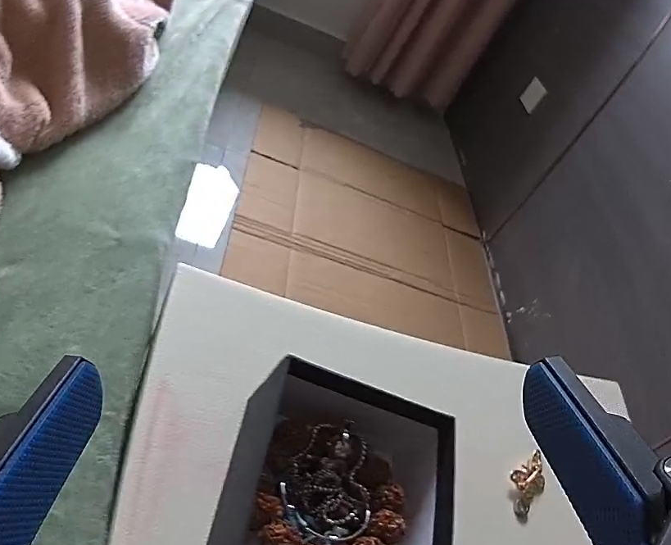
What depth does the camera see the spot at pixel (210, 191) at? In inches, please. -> Depth: 39.9 inches.
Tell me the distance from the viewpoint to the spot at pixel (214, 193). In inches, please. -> About 40.0 inches.
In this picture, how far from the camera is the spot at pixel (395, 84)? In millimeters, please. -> Roughly 1586 millimeters.
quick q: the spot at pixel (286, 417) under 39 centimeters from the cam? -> yes
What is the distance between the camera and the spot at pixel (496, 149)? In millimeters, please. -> Somewhere near 1417 millimeters.
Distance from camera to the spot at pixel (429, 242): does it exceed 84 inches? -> no
